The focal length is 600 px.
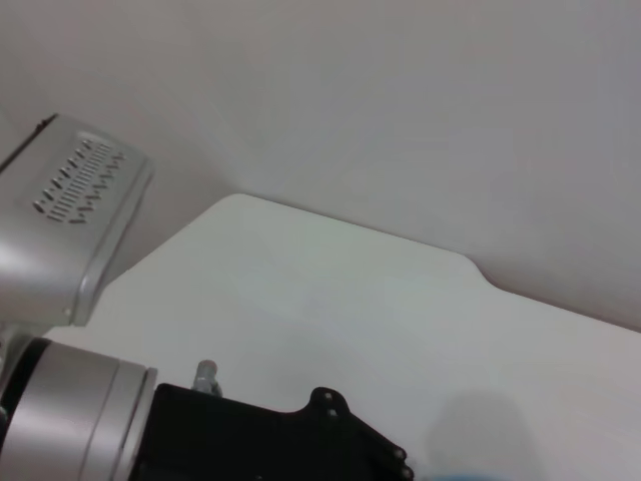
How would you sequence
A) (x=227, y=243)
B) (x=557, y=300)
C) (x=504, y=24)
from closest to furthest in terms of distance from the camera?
(x=504, y=24)
(x=557, y=300)
(x=227, y=243)

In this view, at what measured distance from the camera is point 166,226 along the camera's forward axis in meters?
0.88

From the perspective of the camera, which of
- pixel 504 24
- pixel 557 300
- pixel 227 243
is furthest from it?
pixel 227 243

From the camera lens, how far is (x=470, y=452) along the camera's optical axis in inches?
15.65

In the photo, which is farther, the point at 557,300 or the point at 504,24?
the point at 557,300

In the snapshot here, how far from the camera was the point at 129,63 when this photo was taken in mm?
653

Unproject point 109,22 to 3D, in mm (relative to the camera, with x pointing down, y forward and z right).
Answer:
(-223, 623, -221)

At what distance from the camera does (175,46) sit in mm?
583

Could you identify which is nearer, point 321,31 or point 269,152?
point 321,31

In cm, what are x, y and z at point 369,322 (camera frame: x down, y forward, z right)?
(6.8, 51.1, 3.5)

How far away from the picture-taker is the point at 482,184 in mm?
465

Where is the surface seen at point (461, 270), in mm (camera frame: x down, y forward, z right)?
(24, 522, 115)

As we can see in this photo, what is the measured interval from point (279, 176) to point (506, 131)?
0.907 feet

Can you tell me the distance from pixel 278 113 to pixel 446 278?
21.3 centimetres

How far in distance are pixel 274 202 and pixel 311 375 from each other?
0.816 feet

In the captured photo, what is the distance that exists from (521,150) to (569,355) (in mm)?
146

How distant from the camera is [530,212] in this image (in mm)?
456

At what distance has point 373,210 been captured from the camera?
0.57 meters

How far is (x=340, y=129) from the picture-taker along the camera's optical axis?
0.52 metres

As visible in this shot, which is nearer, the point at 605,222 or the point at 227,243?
the point at 605,222

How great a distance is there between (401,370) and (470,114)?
19.5 centimetres

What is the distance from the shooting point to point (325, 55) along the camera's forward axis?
0.47 m

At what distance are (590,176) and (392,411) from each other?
0.21 m
